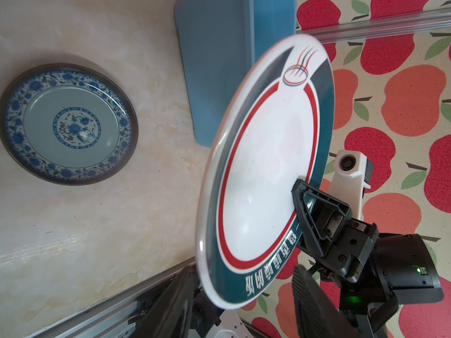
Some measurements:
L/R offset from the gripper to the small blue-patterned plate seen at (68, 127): 24 centimeters to the left
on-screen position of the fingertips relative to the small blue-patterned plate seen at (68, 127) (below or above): below
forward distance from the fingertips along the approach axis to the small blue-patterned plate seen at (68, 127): 19 centimeters
